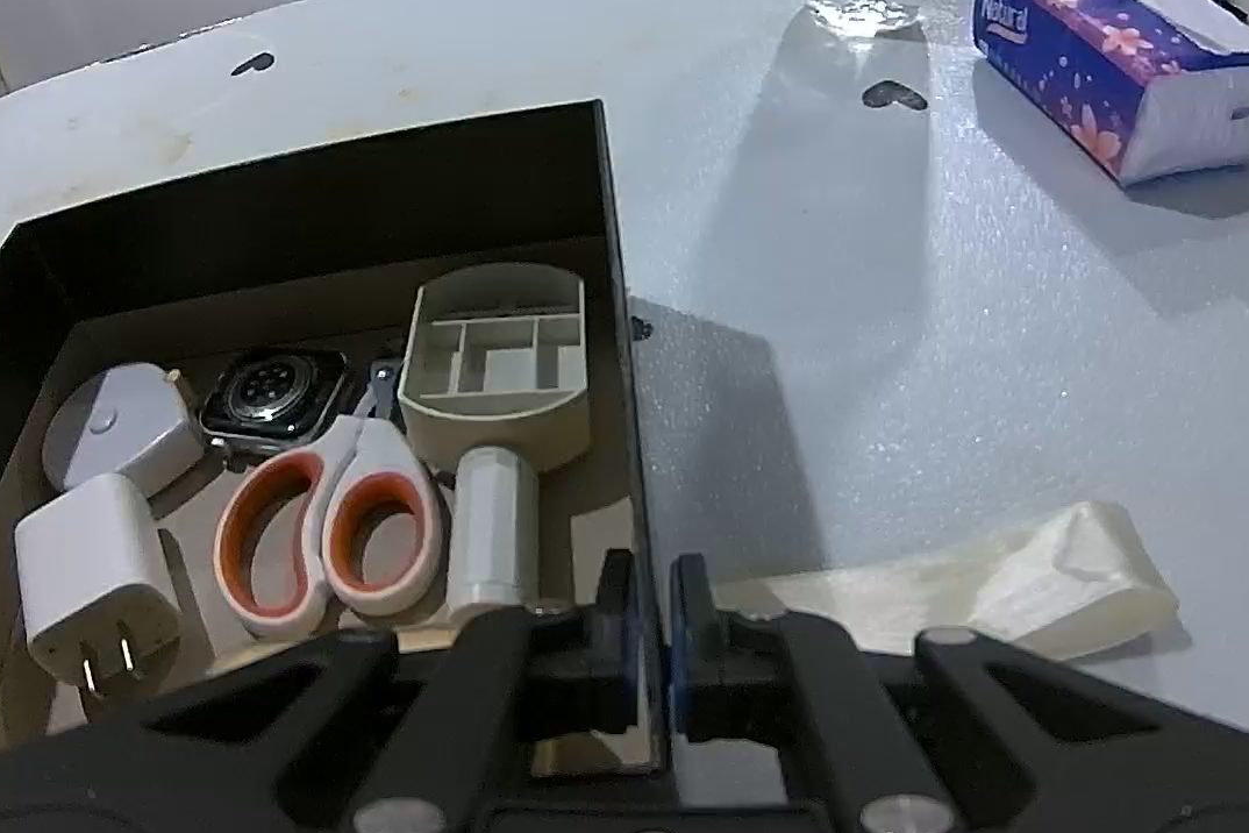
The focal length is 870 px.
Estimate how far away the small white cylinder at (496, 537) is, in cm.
19.2
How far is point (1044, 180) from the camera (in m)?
0.296
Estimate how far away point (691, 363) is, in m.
0.246
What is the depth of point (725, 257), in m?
0.278
